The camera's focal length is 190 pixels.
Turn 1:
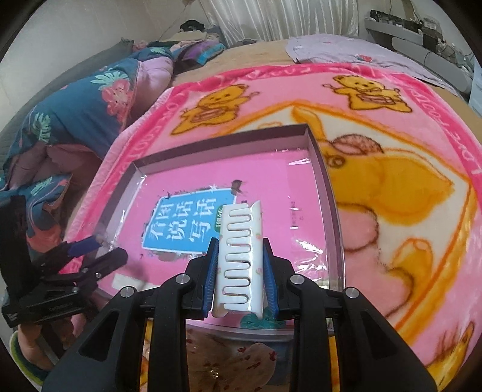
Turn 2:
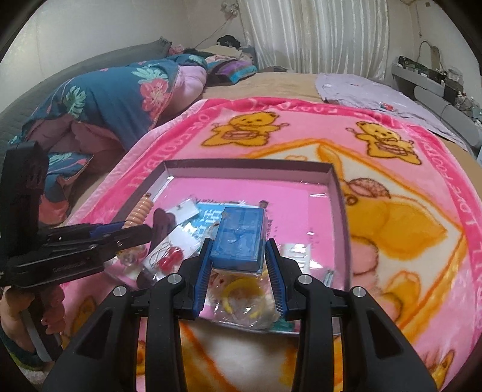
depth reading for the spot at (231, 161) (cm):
29.8
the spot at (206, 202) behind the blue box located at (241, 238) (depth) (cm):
17.1
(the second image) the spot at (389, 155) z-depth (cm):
30.1
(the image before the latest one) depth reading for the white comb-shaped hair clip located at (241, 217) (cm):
11.7
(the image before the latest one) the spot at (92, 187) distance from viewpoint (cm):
35.9
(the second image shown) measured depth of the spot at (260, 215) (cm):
11.9
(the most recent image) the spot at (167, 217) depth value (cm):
22.2
